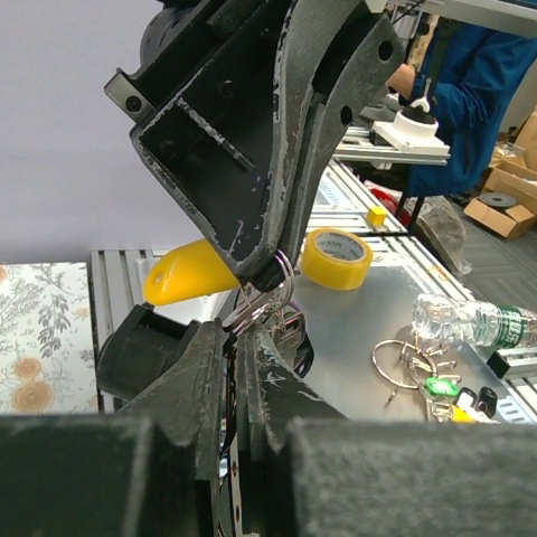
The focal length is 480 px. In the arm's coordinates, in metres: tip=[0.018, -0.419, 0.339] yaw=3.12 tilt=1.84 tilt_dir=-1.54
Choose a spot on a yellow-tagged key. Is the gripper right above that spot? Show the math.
Yellow-tagged key: at (190, 274)
Where the gripper would land: (236, 334)
Gap right in the picture ≈ -0.016 m
Gap up in the picture ≈ 0.016 m
Picture right, in the arm's axes = (cos(yaw), sin(yaw)) = (cos(3.12), sin(3.12)) = (-1.000, 0.022)
Picture up, in the arm's axes = (-sin(yaw), cos(yaw)) = (-0.022, -1.000)
Move = gap right × picture right + gap up × picture up = -0.016 × (-1.000, 0.022) + 0.016 × (-0.022, -1.000) = (0.016, -0.016) m
Target = tip + move = (0.018, -0.419) + (0.016, -0.016) = (0.034, -0.435) m
Length of the move = √(0.016² + (-0.016)²) = 0.023 m
Lined up (within 0.02 m)? 0.023 ≥ 0.02, so no
